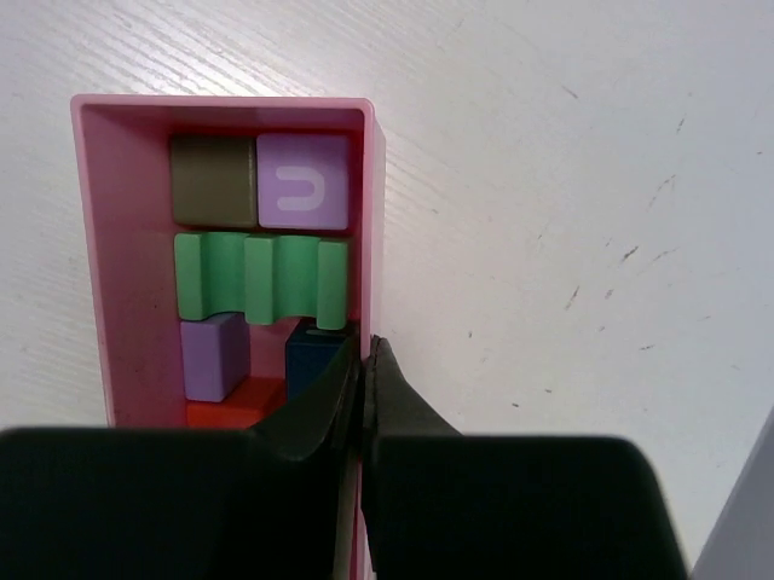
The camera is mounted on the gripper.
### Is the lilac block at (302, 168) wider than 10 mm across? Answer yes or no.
Yes

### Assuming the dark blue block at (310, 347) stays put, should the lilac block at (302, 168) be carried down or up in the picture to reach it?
down

